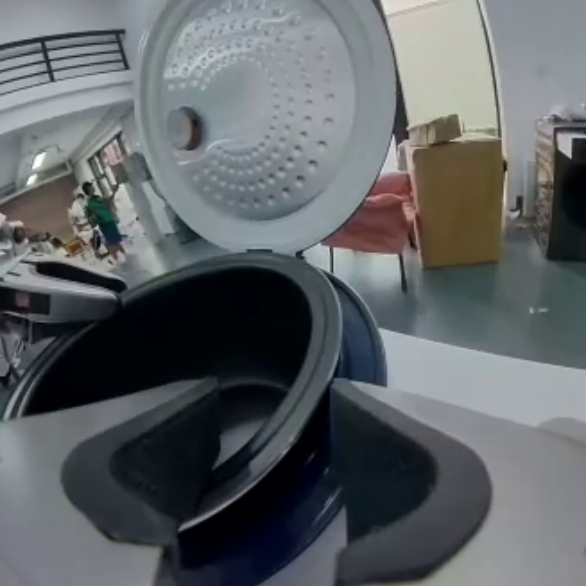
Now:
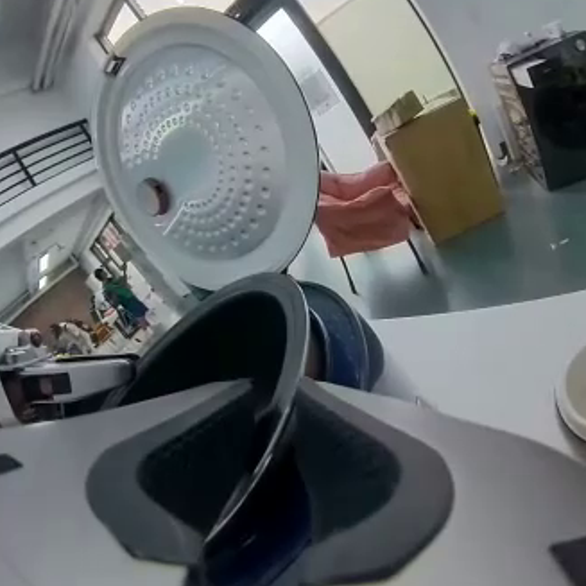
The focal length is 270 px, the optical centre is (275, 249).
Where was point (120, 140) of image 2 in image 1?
[170, 58]
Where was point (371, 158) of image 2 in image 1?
[392, 164]
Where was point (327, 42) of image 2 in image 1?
[390, 36]
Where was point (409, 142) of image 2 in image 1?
[435, 162]
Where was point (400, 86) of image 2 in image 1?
[446, 107]
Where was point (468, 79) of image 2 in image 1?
[511, 126]
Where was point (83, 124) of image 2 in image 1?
[120, 34]
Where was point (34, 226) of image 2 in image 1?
[40, 121]
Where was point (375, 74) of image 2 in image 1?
[425, 85]
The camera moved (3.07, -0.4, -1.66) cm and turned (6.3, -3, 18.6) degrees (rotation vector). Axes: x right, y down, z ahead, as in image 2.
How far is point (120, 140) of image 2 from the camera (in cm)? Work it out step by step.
Same point in image 1: (170, 58)
Lens distortion: too large to triangulate
Depth by eye ≈ 26.7 cm
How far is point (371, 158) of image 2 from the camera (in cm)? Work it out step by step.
Same point in image 1: (392, 164)
Lens distortion: too large to triangulate
Depth by eye ≈ 284.0 cm
